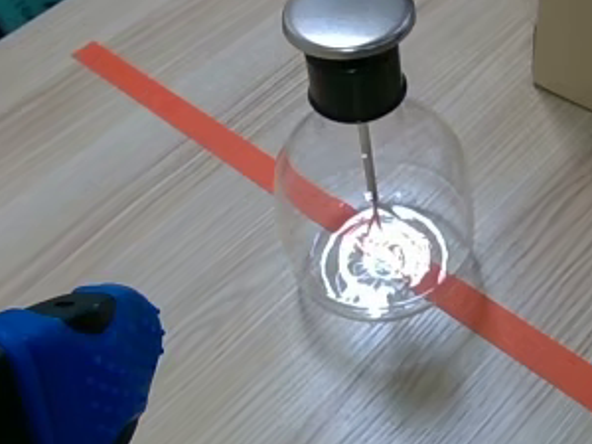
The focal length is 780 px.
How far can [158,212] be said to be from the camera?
18.18 inches

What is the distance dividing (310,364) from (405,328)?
4.9 centimetres

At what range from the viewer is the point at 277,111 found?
49.6 centimetres

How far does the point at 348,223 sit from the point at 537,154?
15.1 cm

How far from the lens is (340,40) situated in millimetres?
282

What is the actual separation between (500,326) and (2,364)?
0.311m

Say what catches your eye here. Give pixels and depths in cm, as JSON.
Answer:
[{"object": "flask", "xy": [373, 202], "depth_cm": 33.4}, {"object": "metal cap", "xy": [348, 8], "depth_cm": 29.2}]

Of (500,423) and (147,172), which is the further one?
(147,172)

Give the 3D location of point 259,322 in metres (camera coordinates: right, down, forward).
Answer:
(-0.018, 0.051, 0.398)

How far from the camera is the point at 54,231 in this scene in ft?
1.540

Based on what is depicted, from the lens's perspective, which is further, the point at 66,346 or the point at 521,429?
the point at 521,429

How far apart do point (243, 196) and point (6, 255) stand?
0.138m

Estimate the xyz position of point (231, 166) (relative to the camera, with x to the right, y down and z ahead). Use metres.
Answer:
(-0.036, -0.032, 0.474)

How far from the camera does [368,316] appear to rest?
378 mm

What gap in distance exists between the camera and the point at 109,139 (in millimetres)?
511

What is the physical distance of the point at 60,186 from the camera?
0.493m

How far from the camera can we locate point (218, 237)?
440mm
